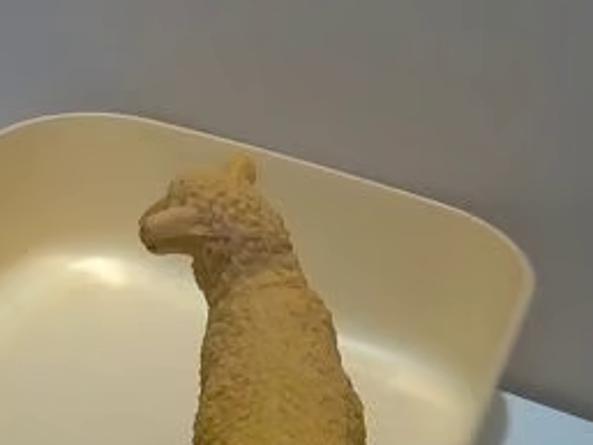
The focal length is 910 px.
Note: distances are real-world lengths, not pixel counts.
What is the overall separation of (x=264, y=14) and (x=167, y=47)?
53 mm

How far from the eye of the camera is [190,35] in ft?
1.37

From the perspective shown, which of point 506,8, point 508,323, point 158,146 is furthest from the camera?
point 158,146

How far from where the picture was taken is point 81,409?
0.38 m

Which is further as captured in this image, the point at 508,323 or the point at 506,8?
the point at 506,8

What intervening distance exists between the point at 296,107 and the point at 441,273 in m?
0.10

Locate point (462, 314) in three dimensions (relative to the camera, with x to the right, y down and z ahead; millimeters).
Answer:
(72, 41, 396)

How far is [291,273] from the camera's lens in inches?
6.56

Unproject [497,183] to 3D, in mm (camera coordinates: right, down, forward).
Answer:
(85, -16, 391)

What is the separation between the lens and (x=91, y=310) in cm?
43.3

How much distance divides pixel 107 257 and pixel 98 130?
0.214 feet

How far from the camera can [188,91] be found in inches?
16.90

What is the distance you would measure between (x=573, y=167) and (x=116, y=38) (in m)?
0.21

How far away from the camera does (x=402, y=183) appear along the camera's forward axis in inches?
16.06

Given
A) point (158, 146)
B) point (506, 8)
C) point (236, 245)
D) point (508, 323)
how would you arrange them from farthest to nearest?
point (158, 146), point (506, 8), point (508, 323), point (236, 245)

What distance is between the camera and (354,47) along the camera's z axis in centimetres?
39.1

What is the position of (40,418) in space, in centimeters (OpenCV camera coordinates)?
(-10.7, 8.2, 36.8)

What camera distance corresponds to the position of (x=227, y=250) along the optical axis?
0.17m

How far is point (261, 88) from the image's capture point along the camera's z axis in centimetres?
41.5

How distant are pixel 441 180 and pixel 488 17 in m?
0.07

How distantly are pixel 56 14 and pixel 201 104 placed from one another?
0.08 metres

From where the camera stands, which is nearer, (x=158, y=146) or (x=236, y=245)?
(x=236, y=245)
